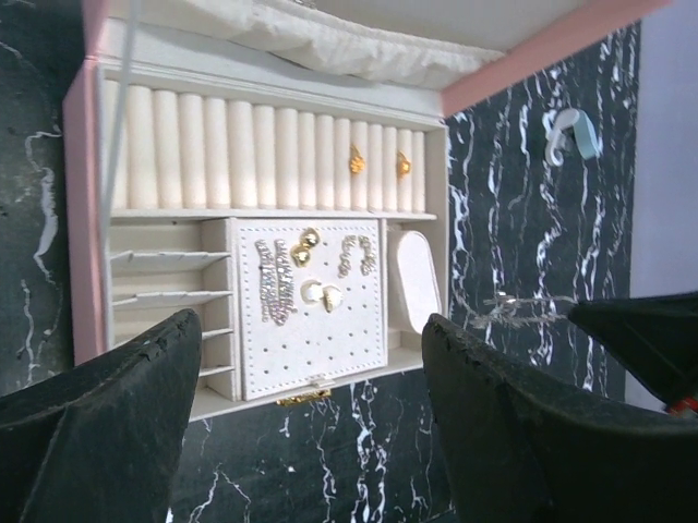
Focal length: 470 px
How far away does the surface at x=203, y=363 sit from the point where this was shot, in centimeters? No need to be exact. Leave out the unit.
Answer:
26
Estimate the distance from the camera to the surface at x=687, y=165. (Unit: centimeters) No need to be exact. Leave out the unit.
Answer:
70
If I'm looking through this camera, how far away is the surface at x=608, y=284, in centimeters? No need to be exact. Leave out the unit.
Answer:
68
